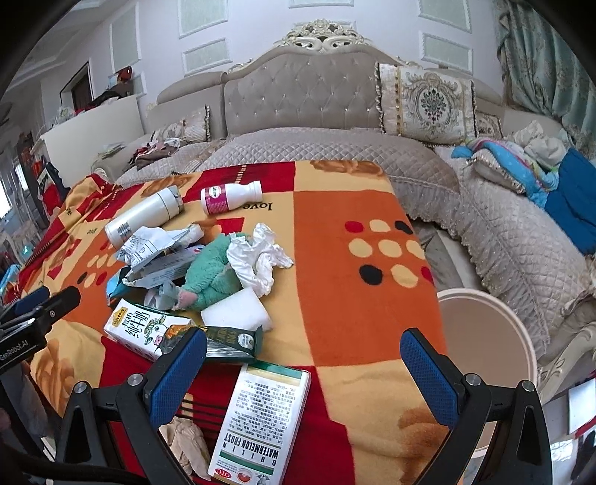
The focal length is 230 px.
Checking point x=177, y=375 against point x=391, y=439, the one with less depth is point x=177, y=375.
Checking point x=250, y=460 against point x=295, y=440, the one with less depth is point x=250, y=460.
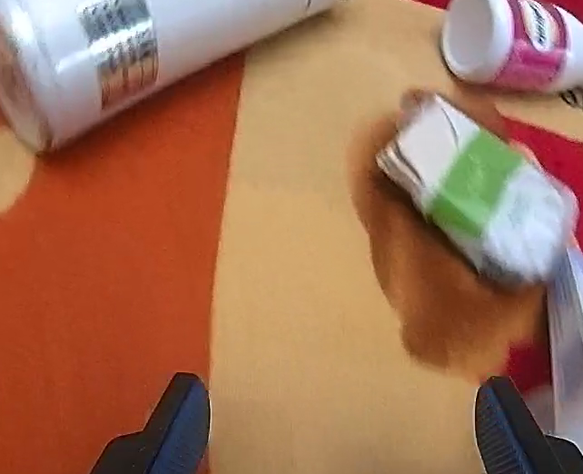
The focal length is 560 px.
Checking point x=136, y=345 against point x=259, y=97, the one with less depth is point x=136, y=345.
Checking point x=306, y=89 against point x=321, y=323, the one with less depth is point x=321, y=323.
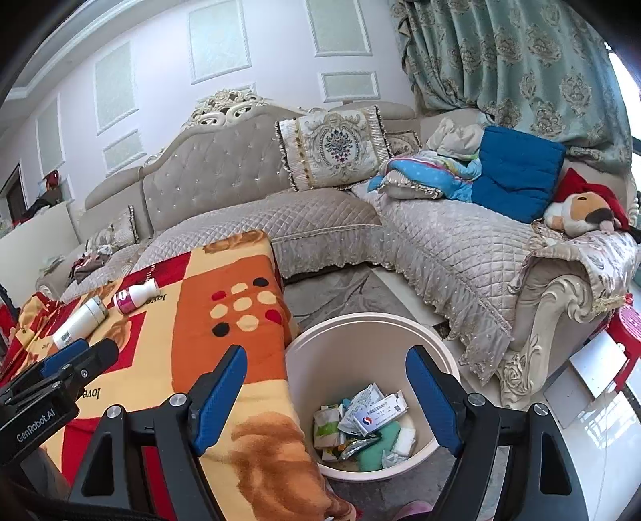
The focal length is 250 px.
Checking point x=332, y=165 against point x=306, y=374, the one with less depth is point x=306, y=374.
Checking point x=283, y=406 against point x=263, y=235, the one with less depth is point x=283, y=406.
